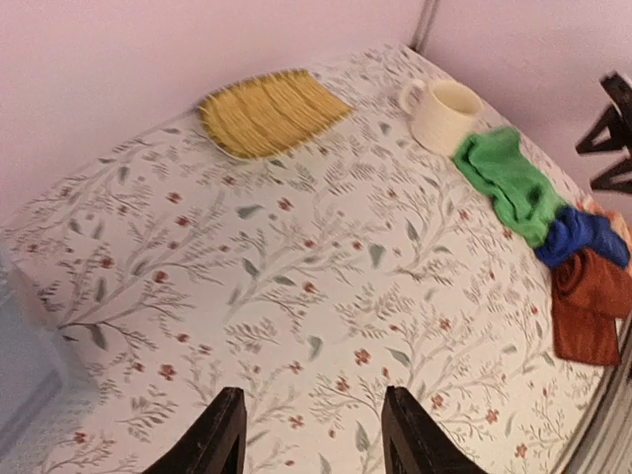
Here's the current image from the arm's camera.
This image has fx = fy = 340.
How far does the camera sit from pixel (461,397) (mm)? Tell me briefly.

Looks like 307mm.

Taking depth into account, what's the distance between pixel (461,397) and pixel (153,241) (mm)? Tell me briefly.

My estimate is 388mm.

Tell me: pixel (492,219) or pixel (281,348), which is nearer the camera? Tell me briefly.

I'd say pixel (281,348).

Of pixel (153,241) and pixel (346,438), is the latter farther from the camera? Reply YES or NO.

NO

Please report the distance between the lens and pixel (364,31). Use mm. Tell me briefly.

I'd estimate 586mm.

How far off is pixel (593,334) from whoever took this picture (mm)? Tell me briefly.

About 347mm.

